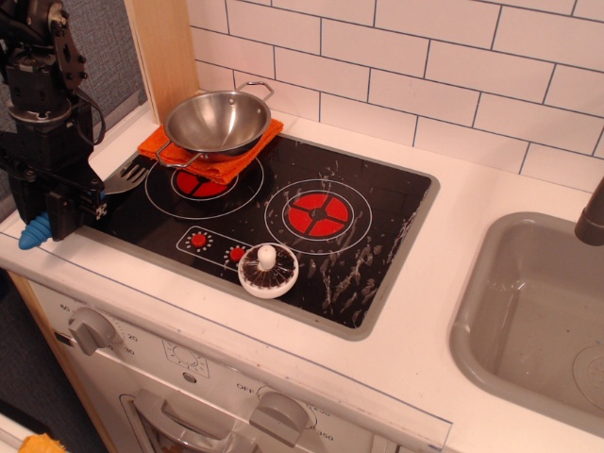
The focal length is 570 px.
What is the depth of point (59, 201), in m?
0.42
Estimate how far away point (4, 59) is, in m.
0.36
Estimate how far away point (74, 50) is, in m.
0.38
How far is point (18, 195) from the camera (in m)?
0.44
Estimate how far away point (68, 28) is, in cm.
36.8
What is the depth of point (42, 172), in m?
0.41
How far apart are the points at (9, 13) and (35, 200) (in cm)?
17.8
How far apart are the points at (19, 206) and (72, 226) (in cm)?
4.3
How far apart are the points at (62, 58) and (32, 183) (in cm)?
11.8
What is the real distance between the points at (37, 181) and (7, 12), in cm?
15.5
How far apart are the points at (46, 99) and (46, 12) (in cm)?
5.9
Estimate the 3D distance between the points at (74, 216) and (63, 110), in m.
0.09
